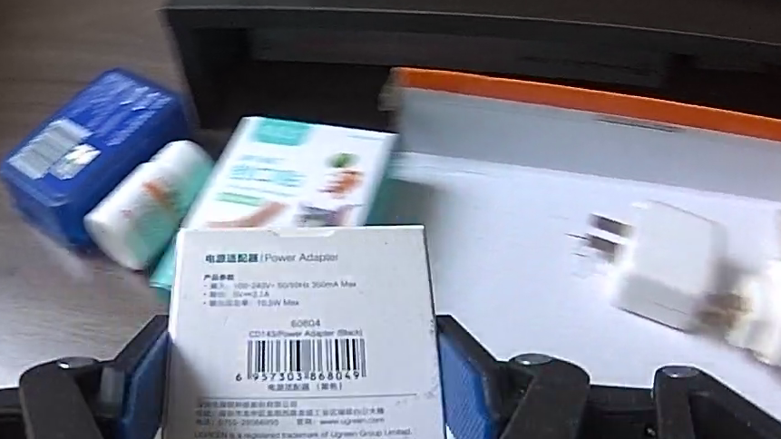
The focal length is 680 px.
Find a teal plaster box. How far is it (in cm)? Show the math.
Position in the image: (295, 182)
Edge pixels: (212, 172), (385, 172)
Apparent size = 385 - 212 = 173 px
Real size: about 7.4 cm
Distance from the camera = focal length * real size / apparent size = 680 * 7.4 / 173 = 29.1 cm
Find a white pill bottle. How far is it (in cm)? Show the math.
Position in the image: (145, 206)
Edge pixels: (106, 255), (207, 153)
Apparent size = sqrt((207 - 106)^2 + (255 - 153)^2) = 144 px
Real size: about 6.4 cm
Distance from the camera = focal length * real size / apparent size = 680 * 6.4 / 144 = 30.2 cm
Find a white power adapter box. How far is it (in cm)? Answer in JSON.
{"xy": [303, 369], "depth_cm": 12.3}
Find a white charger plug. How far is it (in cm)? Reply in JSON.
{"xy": [662, 271], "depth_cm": 22.7}
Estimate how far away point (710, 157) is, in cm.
26.8
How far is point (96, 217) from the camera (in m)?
0.282
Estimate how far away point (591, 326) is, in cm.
24.6
